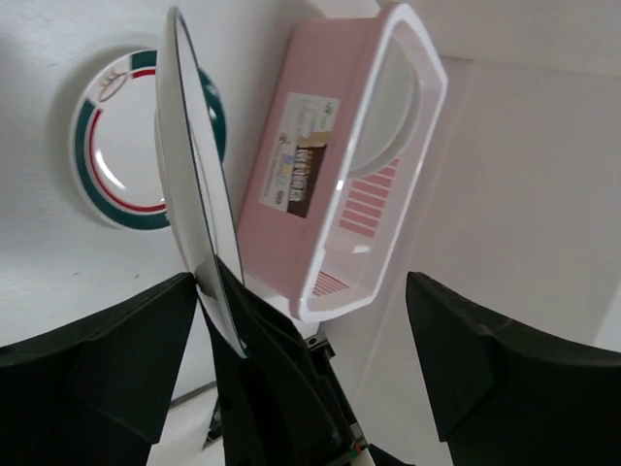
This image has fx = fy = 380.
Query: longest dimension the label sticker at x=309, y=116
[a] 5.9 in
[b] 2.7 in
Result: [a]
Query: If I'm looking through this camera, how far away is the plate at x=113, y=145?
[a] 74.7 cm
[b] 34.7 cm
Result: [b]
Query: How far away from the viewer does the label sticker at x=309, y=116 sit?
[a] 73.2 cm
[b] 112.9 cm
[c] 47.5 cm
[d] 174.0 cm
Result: [c]
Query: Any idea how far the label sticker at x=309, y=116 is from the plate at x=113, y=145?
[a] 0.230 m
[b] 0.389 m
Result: [a]
